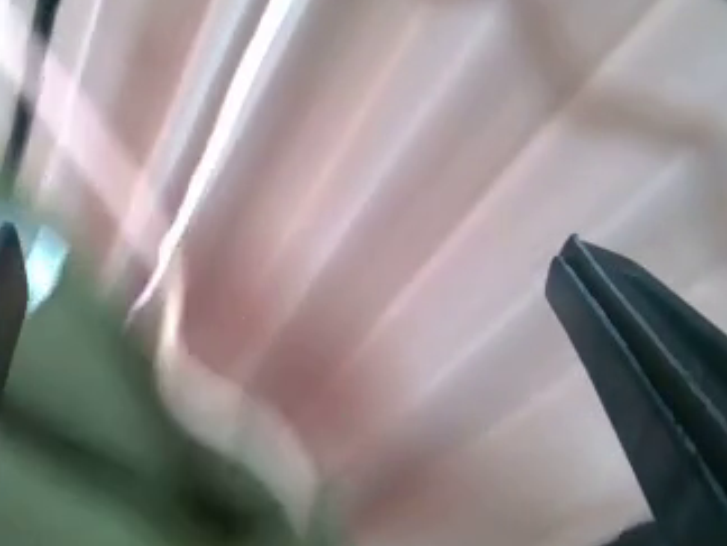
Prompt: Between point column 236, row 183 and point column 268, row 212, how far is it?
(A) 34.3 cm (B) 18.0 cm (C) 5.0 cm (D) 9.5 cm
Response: (C)

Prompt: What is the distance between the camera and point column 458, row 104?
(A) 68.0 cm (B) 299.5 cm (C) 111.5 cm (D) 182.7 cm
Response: (A)

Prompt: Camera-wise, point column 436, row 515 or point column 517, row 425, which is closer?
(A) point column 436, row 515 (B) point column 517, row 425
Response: (B)

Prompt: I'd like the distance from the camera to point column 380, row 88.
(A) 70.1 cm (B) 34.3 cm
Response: (A)

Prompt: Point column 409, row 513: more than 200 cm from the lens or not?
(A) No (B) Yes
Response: (A)

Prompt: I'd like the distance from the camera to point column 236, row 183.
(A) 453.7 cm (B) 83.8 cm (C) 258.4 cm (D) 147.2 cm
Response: (B)

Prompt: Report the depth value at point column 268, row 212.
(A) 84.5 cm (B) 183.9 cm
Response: (A)

